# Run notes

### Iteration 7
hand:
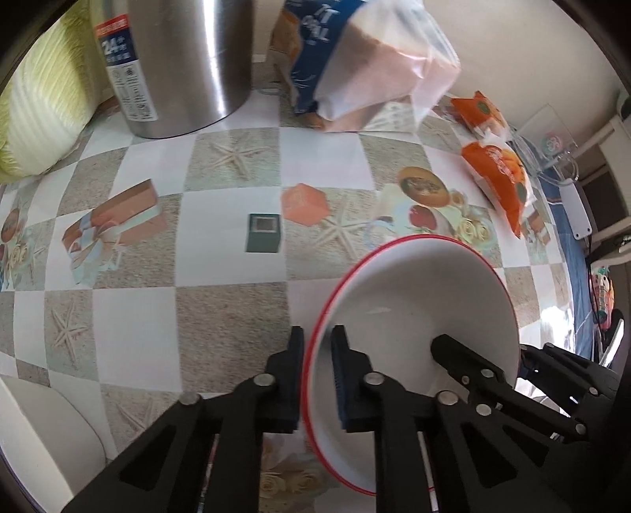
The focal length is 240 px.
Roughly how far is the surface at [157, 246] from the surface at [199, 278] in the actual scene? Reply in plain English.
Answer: About 37 millimeters apart.
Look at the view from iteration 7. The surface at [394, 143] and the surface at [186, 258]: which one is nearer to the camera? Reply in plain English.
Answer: The surface at [186, 258] is closer.

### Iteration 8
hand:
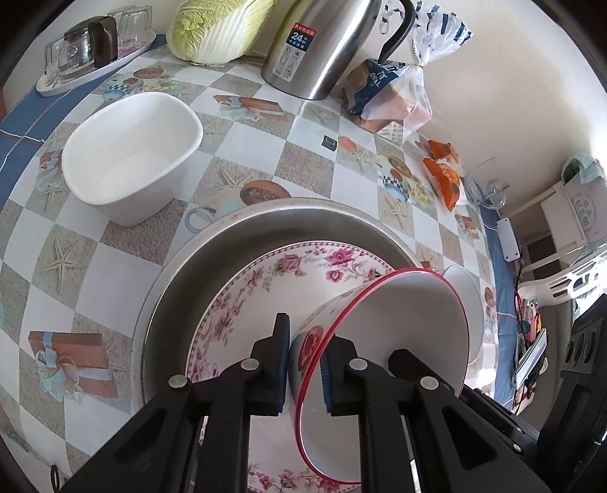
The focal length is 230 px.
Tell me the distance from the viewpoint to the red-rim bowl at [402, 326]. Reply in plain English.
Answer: Somewhere near 149 millimeters.
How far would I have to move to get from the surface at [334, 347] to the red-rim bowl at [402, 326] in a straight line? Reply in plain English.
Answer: About 83 millimeters.
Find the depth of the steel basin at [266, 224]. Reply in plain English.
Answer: I'd estimate 138 millimeters.

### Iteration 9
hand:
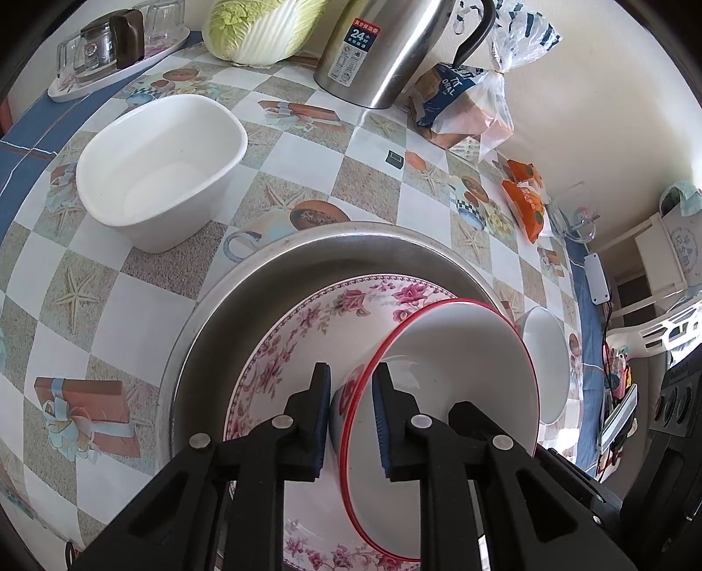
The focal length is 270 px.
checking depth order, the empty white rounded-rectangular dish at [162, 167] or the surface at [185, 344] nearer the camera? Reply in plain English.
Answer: The nearer one is the surface at [185, 344].
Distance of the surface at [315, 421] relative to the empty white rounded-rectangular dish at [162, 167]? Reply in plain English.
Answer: That's roughly 227 millimeters.
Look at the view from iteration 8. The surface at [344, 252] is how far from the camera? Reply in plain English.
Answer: That's 156 millimeters.
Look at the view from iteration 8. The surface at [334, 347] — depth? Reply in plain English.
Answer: The camera is 91 millimeters from the surface at [334, 347].
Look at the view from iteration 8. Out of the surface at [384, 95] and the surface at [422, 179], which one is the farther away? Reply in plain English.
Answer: The more distant is the surface at [422, 179].
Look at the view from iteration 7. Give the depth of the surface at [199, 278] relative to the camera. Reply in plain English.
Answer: 128 millimeters from the camera.
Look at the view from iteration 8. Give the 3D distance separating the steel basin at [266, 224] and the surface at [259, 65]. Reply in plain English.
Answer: I'd say 369 millimeters.
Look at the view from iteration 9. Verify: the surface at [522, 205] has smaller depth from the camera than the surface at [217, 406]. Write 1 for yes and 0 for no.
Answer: 0
